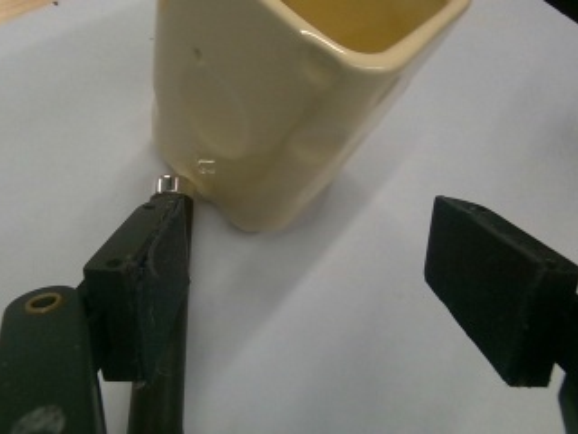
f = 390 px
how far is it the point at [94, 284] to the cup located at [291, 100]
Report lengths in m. 0.074 metres
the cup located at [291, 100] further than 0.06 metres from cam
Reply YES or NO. YES
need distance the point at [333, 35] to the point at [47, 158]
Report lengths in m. 0.144 metres
